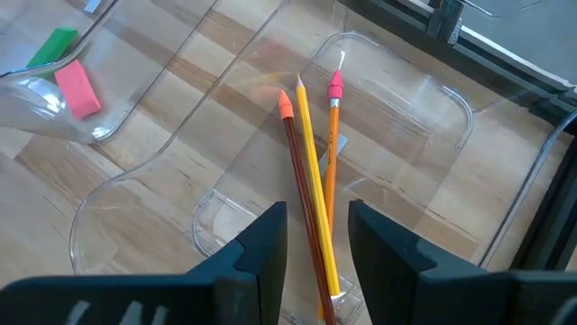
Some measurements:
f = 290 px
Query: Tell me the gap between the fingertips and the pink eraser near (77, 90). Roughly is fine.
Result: 25cm
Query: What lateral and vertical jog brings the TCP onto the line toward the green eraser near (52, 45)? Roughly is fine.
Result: Left 22cm, then up 6cm
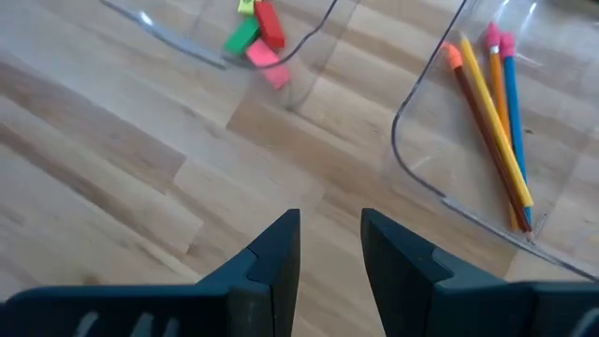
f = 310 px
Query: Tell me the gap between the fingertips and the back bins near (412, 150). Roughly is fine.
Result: 20cm
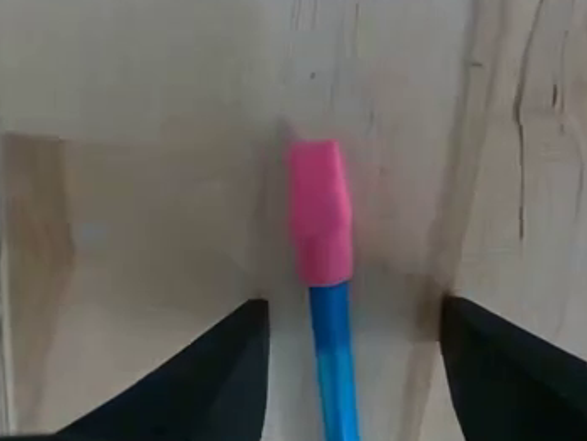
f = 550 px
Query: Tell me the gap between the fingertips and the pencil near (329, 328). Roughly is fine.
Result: 1cm
